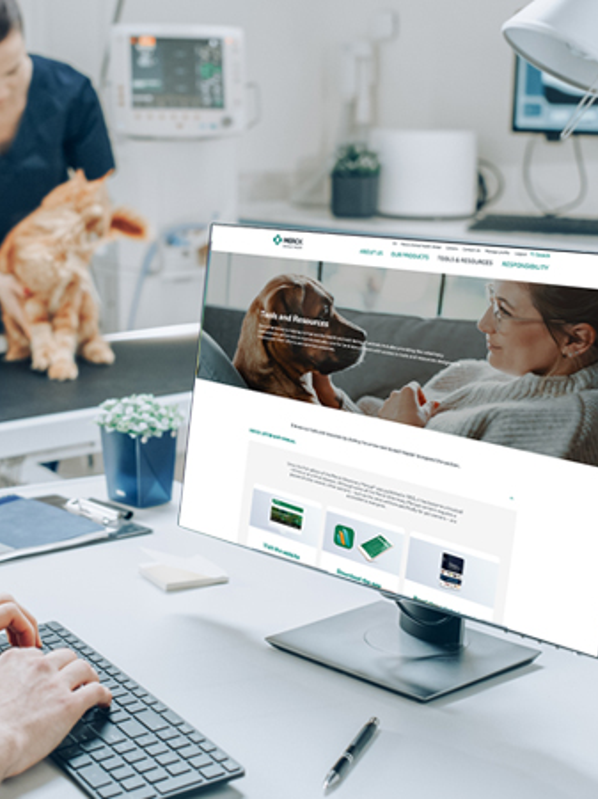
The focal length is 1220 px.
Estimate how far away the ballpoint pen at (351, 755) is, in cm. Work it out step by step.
Opposite edges: (378, 718), (323, 792)
True span across the view: about 7.8 cm
Apparent span = sqrt((378 - 323)^2 + (792 - 718)^2) = 92 px
Distance from the camera = focal length * true span / apparent span = 1220 * 7.8 / 92 = 103.4 cm
